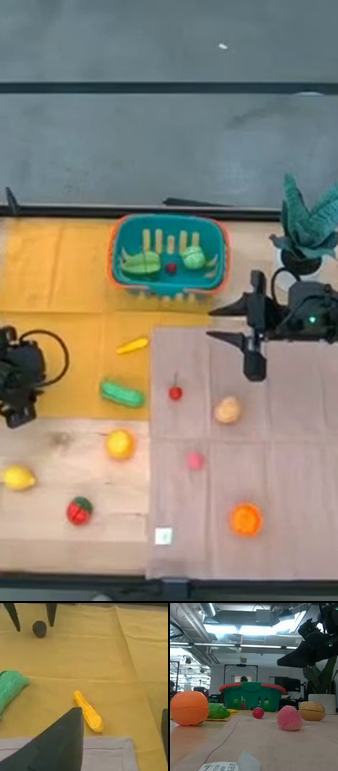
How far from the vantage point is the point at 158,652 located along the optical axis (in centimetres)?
41.6

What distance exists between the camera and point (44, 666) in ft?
1.215

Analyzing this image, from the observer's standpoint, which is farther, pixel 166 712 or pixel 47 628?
pixel 47 628

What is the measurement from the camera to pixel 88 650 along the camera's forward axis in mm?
409

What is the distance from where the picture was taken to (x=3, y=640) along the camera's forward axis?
413 mm

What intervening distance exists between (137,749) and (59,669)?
15.7 centimetres

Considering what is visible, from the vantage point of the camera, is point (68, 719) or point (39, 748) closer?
point (39, 748)

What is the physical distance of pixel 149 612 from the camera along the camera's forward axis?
52.6cm

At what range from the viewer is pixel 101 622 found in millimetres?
483

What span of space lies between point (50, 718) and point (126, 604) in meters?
0.353

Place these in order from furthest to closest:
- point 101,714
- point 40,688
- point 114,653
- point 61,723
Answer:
point 114,653 > point 40,688 > point 101,714 > point 61,723

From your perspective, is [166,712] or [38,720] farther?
[38,720]

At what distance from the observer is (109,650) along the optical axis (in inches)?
16.26

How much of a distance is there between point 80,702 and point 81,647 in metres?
0.132

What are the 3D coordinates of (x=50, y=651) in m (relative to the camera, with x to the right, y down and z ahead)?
(-0.050, -0.053, 0.400)

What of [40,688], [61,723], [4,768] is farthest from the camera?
[40,688]

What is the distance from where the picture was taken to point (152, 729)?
0.964ft

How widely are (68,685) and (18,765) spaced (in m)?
0.278

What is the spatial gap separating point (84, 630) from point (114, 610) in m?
0.105

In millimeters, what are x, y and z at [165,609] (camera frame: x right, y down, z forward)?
(170, -161, 546)

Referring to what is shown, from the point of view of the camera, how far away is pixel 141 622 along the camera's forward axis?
49.2cm

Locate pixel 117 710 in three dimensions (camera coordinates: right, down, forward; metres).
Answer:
(0.040, 0.027, 0.314)

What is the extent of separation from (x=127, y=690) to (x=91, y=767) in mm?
123
